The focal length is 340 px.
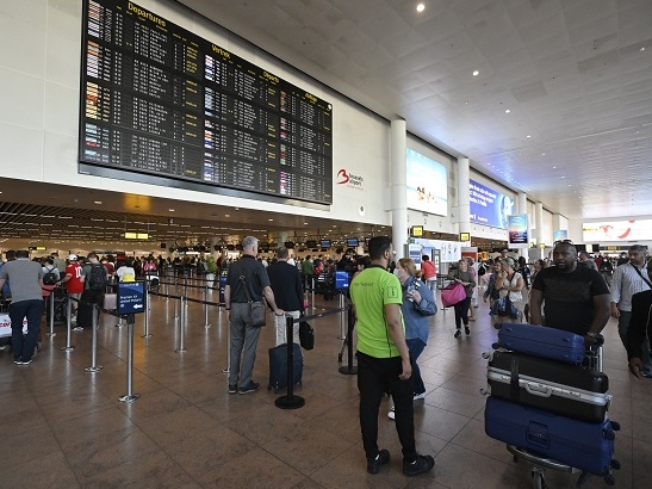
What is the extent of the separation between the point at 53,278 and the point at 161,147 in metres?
3.47

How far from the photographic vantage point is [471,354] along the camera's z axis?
18.5 feet

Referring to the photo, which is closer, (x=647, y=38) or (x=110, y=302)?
(x=110, y=302)

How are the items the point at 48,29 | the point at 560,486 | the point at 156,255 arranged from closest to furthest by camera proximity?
the point at 560,486, the point at 48,29, the point at 156,255

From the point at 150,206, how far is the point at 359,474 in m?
9.42

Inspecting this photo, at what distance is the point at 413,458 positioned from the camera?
2.51 m

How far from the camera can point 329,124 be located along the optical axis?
12.0 metres

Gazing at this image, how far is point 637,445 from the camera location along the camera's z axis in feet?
9.69

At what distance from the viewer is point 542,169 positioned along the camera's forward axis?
2333 centimetres

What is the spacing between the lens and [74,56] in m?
6.27

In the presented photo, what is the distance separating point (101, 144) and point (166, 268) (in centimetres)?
2050

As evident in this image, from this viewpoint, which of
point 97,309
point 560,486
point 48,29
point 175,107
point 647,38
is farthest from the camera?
point 647,38

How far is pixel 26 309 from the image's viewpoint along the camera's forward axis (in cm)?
512

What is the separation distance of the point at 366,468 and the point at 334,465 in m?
0.24

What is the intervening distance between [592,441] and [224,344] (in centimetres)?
553

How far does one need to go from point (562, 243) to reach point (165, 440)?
383 centimetres

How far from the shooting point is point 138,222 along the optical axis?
18.0 m

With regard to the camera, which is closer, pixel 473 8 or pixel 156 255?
pixel 473 8

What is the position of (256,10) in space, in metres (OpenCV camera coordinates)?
(-1.70, -5.72, 8.35)

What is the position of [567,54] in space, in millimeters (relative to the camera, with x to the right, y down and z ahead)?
(7129, -5607, 10321)

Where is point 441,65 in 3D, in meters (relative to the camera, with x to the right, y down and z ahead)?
(3.62, -5.63, 10.88)

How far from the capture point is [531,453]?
2.29 metres
